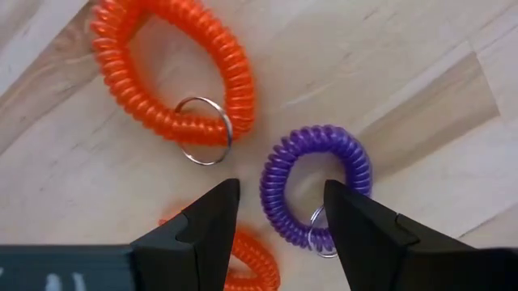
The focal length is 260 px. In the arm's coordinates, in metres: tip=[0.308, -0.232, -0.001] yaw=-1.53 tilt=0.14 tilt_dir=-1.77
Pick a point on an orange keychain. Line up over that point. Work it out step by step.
Orange keychain: at (174, 73)
Going straight down, the gripper lands at: (285, 193)
Offset right in the picture ≈ -0.039 m
Offset up in the picture ≈ 0.050 m
Picture right, in the arm's axes = (cos(yaw), sin(yaw)) = (cos(-1.53), sin(-1.53)) = (0.041, -0.999)
Picture up, in the arm's axes = (-sin(yaw), cos(yaw)) = (0.999, 0.041)
Move = offset right × picture right + offset up × picture up = -0.039 × (0.041, -0.999) + 0.050 × (0.999, 0.041) = (0.048, 0.041) m
New position = tip + move = (0.308, -0.232) + (0.048, 0.041) = (0.356, -0.191) m
Length of the move = √(0.048² + 0.041²) = 0.063 m
Lined up before moving (within 0.02 m)? 0.063 ≥ 0.02, so no
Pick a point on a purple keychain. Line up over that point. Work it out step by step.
Purple keychain: at (316, 190)
Going straight down, the gripper lands at: (285, 193)
Offset right in the picture ≈ 0.013 m
Offset up in the picture ≈ 0.001 m
Picture right, in the arm's axes = (cos(yaw), sin(yaw)) = (cos(-1.53), sin(-1.53)) = (0.041, -0.999)
Picture up, in the arm's axes = (-sin(yaw), cos(yaw)) = (0.999, 0.041)
Move = offset right × picture right + offset up × picture up = 0.013 × (0.041, -0.999) + 0.001 × (0.999, 0.041) = (0.002, -0.013) m
New position = tip + move = (0.308, -0.232) + (0.002, -0.013) = (0.310, -0.245) m
Length of the move = √(0.002² + (-0.013)²) = 0.013 m
Lined up before moving (within 0.02 m)? 0.013 < 0.02, so yes
